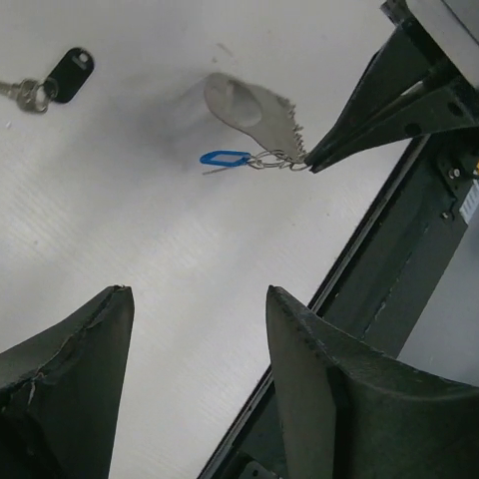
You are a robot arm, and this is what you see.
What is the lateral distance, with direction, from the gripper tips to the black-tagged key at (x=35, y=86) in m? Just the number. Use signs: + is left.
0.120
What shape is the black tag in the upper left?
It is a flat, elongated shape with rounded ends.
How far must the jaws travel forward to reach the level of the black-tagged key at (x=35, y=86) in m? Just the number.
0.204
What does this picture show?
A dark gripper is holding a ring of metal items with a blue tag over a pale surface, with another key ring lying nearby and two dark gripper fingers at the bottom edge.
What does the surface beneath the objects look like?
It is a smooth, pale, whitish surface with a dark edge.
